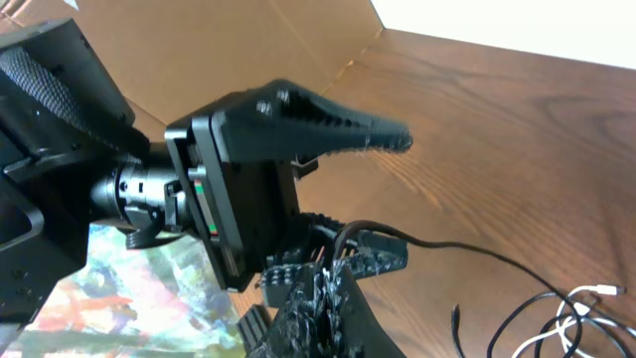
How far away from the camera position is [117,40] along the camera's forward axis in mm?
643

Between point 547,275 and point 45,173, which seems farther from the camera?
point 547,275

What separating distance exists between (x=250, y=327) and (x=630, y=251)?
61.5 centimetres

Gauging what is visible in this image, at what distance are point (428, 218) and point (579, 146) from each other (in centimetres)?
24.8

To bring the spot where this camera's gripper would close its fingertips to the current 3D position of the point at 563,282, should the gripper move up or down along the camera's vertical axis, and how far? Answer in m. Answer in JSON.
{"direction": "down", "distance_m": 0.103}

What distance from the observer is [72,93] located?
14.9cm

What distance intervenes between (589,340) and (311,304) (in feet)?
1.55

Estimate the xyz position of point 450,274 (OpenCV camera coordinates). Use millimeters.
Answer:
(211, 152, 501)

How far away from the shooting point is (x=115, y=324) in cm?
96.5

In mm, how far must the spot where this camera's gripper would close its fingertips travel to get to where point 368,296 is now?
504

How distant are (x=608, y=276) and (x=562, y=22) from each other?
39.9 centimetres

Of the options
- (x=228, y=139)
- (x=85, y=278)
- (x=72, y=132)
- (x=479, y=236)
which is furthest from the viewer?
(x=85, y=278)

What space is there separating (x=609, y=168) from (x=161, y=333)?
1235mm

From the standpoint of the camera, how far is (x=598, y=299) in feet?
1.28

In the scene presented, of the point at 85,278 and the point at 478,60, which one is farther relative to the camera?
the point at 85,278

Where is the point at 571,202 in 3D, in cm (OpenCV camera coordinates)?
(36.7, 3.6, 45.6)

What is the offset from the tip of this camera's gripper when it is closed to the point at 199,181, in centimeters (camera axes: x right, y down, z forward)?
(-5.2, -3.3, 4.9)

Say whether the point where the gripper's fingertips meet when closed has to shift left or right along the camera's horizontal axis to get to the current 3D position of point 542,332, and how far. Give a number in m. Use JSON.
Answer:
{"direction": "right", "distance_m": 0.288}

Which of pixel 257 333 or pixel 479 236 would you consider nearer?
pixel 479 236

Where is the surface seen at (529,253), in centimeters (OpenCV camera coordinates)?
(30.4, 10.7, 45.4)

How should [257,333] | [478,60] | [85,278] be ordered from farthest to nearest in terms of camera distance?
1. [85,278]
2. [478,60]
3. [257,333]

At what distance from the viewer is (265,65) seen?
2.687 ft

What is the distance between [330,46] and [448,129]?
1.404ft

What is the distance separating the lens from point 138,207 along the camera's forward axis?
170 millimetres

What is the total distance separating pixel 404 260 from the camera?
175 mm

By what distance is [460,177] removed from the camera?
57.0 centimetres

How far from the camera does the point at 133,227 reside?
0.19 metres
